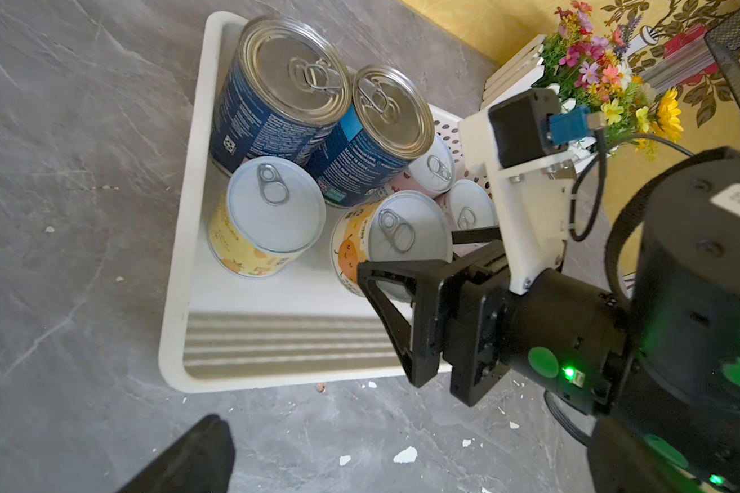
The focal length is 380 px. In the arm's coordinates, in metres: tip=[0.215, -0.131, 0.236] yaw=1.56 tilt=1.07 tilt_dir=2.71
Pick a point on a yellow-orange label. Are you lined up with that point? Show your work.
Yellow-orange label: at (350, 250)
Spot straight below the gripper: (205, 428)
Gap right in the image ≈ 0.054 m
Gap up in the image ≈ 0.108 m
Image right, in the arm's axes = (cos(yaw), sin(yaw)) = (cos(1.56), sin(1.56)) = (0.011, 1.000)
Image up, in the arm's axes = (-sin(yaw), cos(yaw)) = (-1.000, 0.011)
Move = gap right · image right + gap up · image up = 0.054 · (0.011, 1.000) + 0.108 · (-1.000, 0.011) = (-0.107, 0.055) m
Goal = tip + move = (0.215, -0.131) + (-0.107, 0.055) = (0.108, -0.076) m
Length of the move = √((-0.107)² + 0.055²) = 0.120 m
Lined up (within 0.02 m)? 0.120 ≥ 0.02, so no
